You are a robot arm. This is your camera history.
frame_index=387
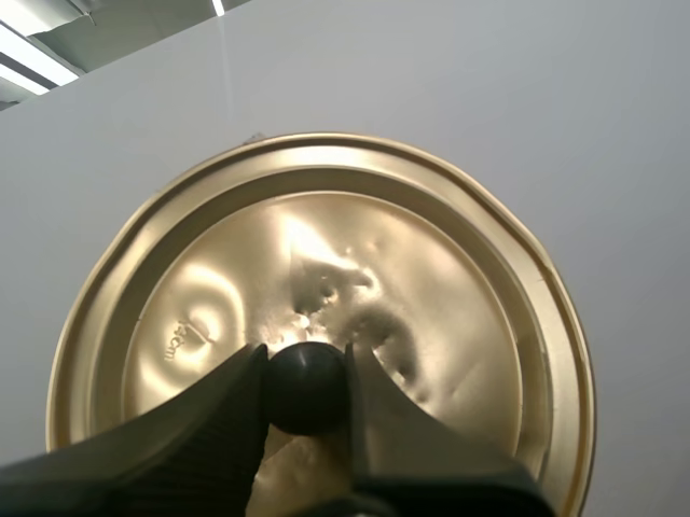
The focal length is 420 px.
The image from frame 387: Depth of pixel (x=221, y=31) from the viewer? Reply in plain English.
Around 422 millimeters.

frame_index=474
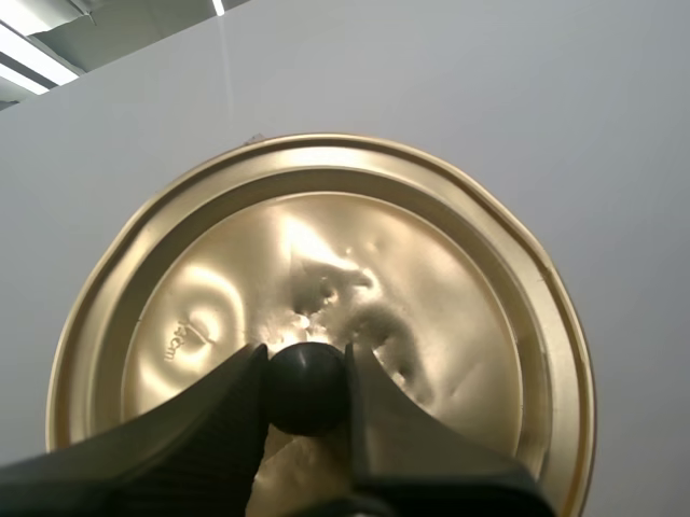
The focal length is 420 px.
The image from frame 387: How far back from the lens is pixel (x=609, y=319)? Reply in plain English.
346 millimeters or so.

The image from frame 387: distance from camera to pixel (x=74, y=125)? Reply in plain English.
417 millimeters from the camera.

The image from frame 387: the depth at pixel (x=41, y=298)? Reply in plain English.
Depth: 395 millimeters.

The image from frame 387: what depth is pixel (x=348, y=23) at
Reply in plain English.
Maybe 415 millimeters.

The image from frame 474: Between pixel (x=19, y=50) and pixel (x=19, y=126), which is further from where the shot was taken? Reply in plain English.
The farther one is pixel (x=19, y=50).

